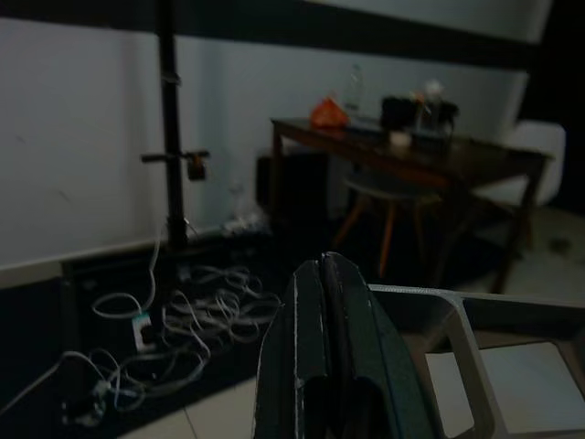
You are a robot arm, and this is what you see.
camera-to-point <171, 98> distance: 130 cm
point <166, 112> distance from point <52, 398>: 93 cm
excess range of point <166, 112> relative to point <52, 398>: 29 cm
camera range to point <147, 308>: 133 cm
lens-to-point <173, 125> distance: 133 cm
point <374, 299> distance from point <69, 308>: 133 cm
